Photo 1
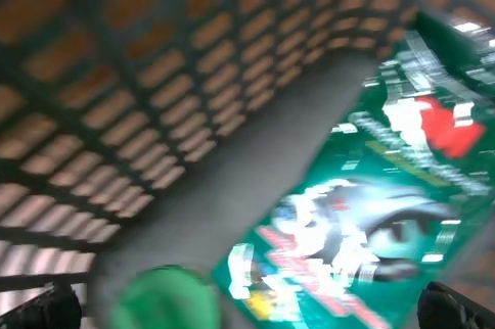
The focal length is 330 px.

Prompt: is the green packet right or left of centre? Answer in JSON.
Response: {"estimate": "right"}

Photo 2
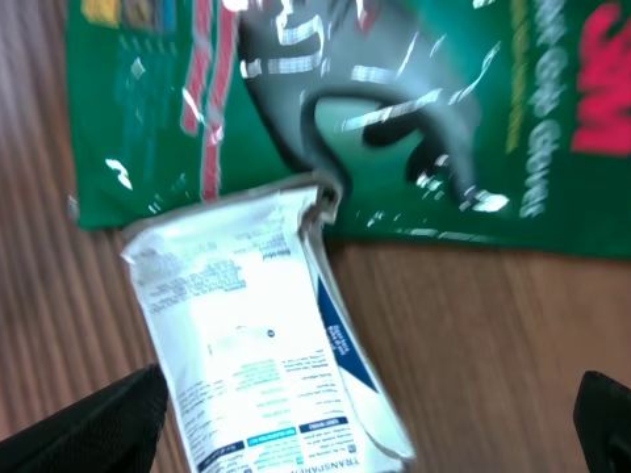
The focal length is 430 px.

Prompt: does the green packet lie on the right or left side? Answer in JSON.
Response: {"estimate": "right"}

